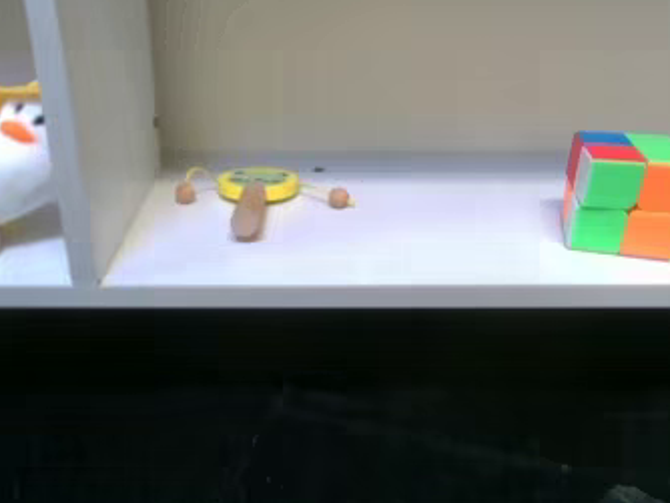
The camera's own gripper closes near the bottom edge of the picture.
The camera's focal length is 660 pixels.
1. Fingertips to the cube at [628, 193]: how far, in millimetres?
Close to 287 mm.
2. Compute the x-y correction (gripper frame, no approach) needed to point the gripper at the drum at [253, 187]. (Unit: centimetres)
Move 2 cm left and 6 cm down.
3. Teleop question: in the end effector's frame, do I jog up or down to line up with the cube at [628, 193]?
Move the gripper down.
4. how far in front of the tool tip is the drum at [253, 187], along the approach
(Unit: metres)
It's 0.30 m.
